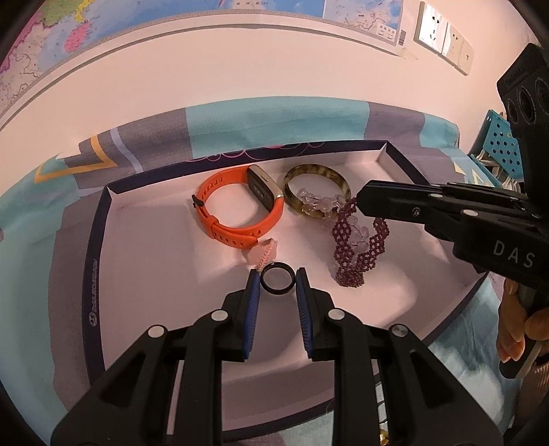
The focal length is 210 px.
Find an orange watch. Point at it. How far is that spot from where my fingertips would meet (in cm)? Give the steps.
Where the fingertips would meet: pixel (275, 276), depth ≈ 13.1 cm
Orange watch: pixel (252, 175), depth ≈ 16.4 cm
Ahead = object depth − fingertip depth = 16.4 − 13.1 = 3.3 cm
Right of the fingertips ≈ -1.8 cm
Down from the fingertips ≈ -7.1 cm
Distance = √(ahead² + right² + down²) = √(3.3² + (-1.8)² + (-7.1)²) = 8.0 cm
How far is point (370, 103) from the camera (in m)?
0.266
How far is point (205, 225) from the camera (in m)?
0.141
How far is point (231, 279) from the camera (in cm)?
13.2
